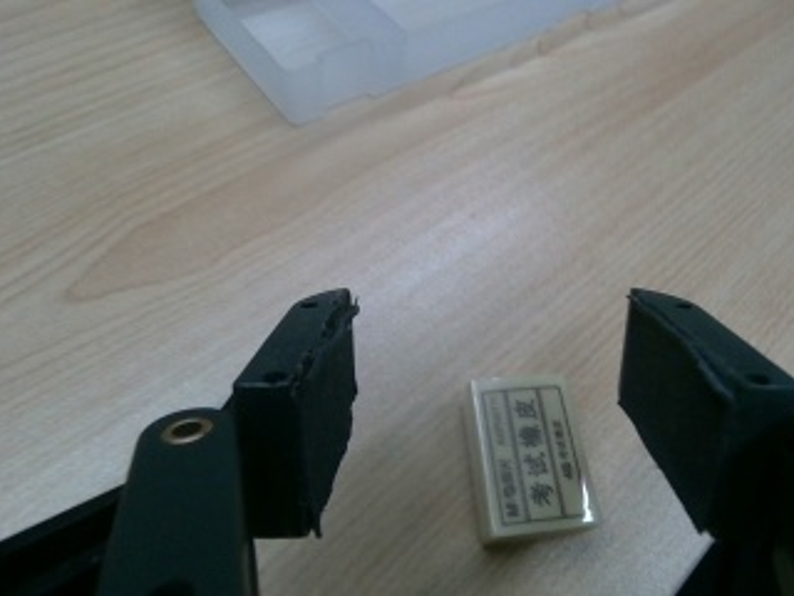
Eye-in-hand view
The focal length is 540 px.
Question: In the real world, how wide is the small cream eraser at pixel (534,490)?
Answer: ~2.3 centimetres

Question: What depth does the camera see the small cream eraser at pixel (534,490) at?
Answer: ~10.9 centimetres

